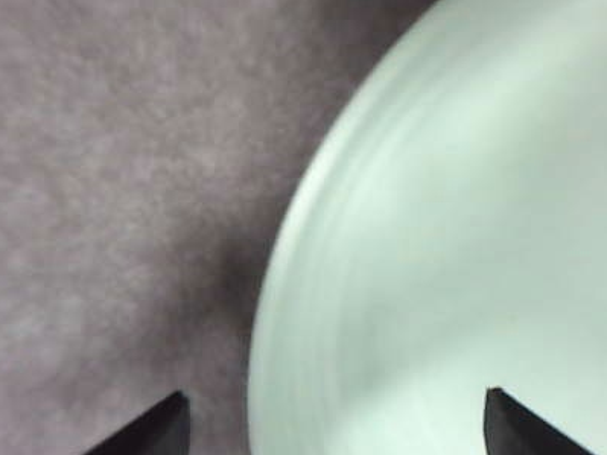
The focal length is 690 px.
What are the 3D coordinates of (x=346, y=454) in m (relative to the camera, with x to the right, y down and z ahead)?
(0.010, 0.052, 0.155)

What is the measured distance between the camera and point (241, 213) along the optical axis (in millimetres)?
148

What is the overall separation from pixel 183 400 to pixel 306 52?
0.236ft

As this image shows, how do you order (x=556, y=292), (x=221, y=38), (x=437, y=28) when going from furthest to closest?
(x=556, y=292) > (x=221, y=38) > (x=437, y=28)

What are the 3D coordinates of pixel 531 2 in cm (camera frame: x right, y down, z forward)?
(4.4, -4.3, 13.2)

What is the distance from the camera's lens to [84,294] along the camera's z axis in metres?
0.147

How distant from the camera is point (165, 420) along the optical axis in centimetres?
11.1

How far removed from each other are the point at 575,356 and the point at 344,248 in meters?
0.073

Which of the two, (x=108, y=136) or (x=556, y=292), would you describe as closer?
(x=108, y=136)

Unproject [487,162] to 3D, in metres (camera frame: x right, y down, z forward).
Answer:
(0.041, -0.014, 0.150)

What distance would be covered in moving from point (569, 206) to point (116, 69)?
0.341 ft

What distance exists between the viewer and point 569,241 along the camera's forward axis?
0.162 metres

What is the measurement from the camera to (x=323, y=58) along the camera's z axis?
14.2 cm

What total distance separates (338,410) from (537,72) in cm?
8.5

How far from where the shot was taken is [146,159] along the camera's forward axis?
14.1 centimetres

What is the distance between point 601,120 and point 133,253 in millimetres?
107

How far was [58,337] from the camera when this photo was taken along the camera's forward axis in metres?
0.148

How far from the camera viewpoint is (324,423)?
0.489 feet

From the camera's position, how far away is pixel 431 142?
0.144 metres

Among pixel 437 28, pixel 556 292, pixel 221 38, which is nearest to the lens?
pixel 437 28

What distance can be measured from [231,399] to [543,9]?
0.107 meters

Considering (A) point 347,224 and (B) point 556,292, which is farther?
(B) point 556,292

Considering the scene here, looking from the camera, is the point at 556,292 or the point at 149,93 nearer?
the point at 149,93
